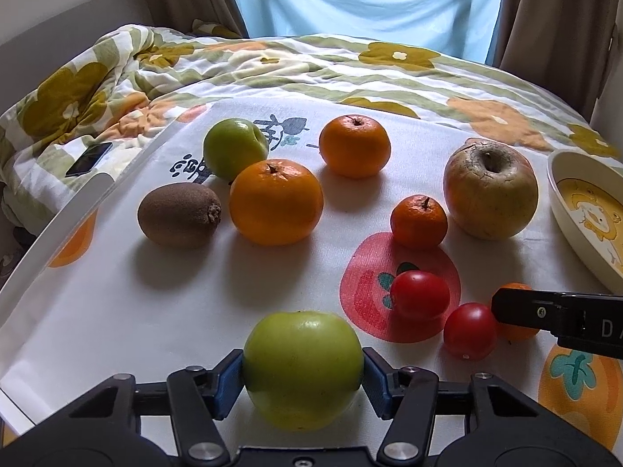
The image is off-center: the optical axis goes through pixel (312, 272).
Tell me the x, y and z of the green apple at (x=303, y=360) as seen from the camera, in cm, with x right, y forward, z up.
(0.0, 12.0, -2.9)

